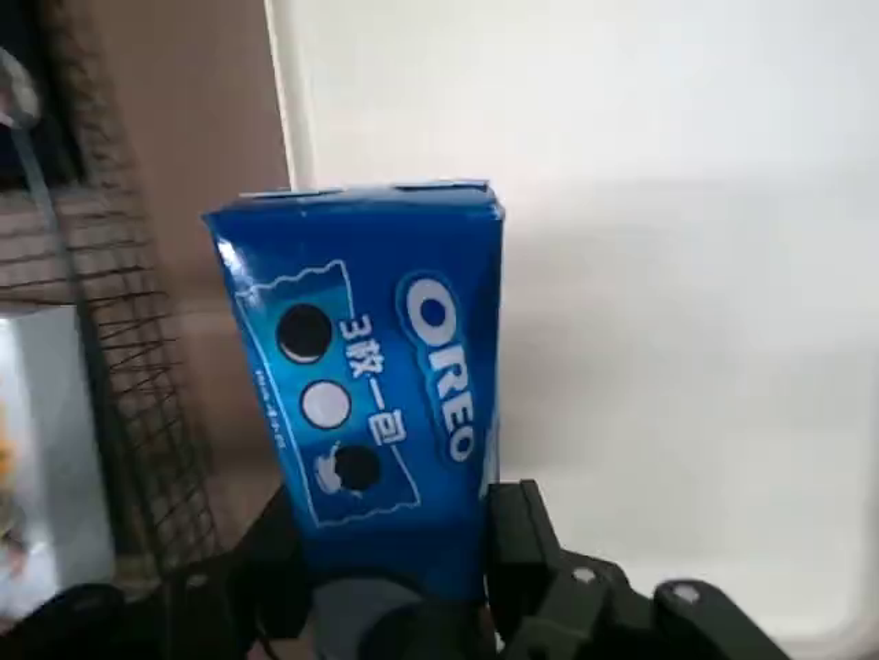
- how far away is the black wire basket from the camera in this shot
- approx. 26.2 centimeters
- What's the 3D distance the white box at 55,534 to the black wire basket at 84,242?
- approx. 14.3 centimeters
